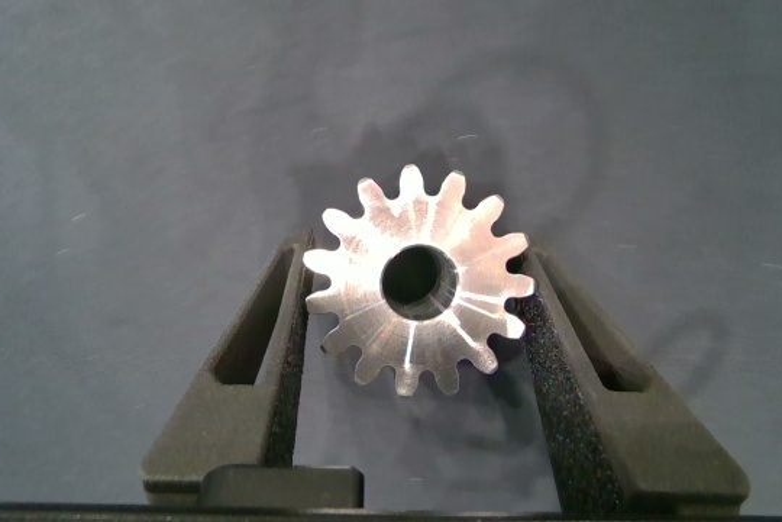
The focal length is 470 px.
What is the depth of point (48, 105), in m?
0.128
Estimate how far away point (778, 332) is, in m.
0.137
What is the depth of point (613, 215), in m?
0.132
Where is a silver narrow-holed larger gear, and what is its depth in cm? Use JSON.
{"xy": [410, 311], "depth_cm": 10.5}
